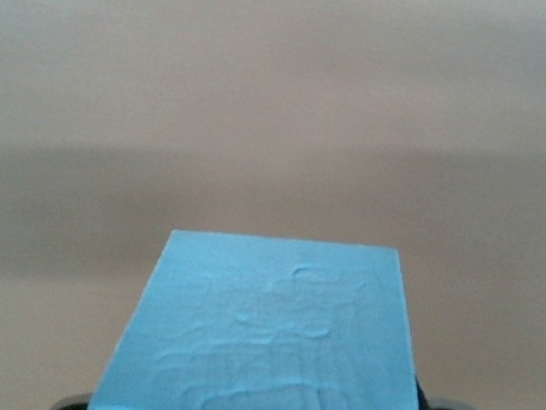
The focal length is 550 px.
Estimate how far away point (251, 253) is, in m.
0.14
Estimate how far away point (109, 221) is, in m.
0.30
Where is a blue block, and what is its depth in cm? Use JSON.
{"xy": [258, 392], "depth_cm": 10.3}
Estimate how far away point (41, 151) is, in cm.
28.7
